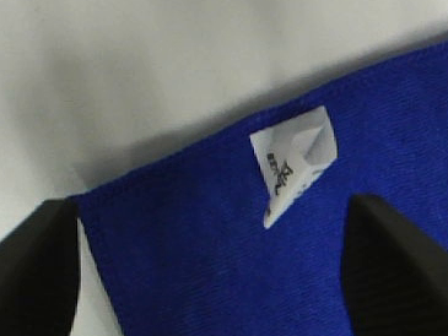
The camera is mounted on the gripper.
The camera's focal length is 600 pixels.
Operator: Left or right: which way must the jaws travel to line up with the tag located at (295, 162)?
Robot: right
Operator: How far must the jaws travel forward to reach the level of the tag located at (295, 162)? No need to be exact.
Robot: 2 in
